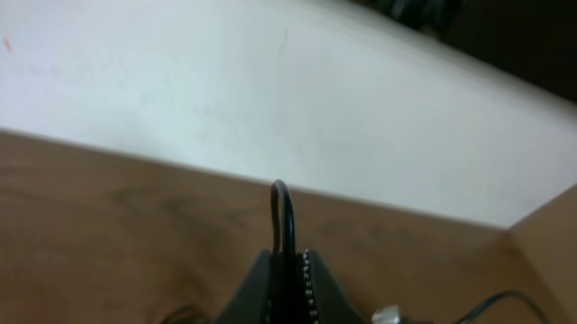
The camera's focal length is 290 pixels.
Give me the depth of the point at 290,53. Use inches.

17.8 in

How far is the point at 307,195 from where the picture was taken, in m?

0.679 m

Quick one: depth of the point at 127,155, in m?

0.552 m

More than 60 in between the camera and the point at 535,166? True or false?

false

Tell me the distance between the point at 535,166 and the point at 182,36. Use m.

0.841 m

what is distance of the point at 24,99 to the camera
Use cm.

45.2 cm

